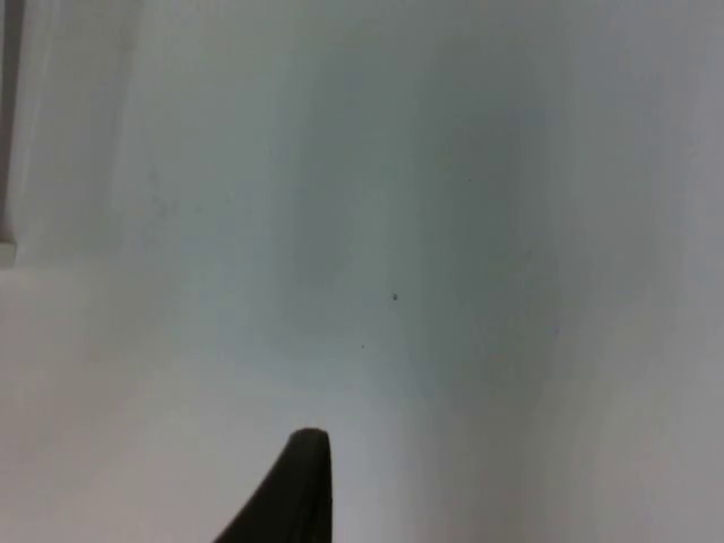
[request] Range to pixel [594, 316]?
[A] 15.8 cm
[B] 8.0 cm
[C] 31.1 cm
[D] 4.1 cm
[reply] C
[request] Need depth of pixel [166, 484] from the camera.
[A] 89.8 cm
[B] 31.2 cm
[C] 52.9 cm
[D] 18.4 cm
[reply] B
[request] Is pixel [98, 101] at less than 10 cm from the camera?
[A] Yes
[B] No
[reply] B
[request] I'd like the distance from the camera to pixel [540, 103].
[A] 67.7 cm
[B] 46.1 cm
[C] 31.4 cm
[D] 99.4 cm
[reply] C
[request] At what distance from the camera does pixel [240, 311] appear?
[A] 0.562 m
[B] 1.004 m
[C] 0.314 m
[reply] C
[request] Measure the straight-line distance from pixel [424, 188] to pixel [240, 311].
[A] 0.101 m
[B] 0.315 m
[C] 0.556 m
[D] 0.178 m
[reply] A
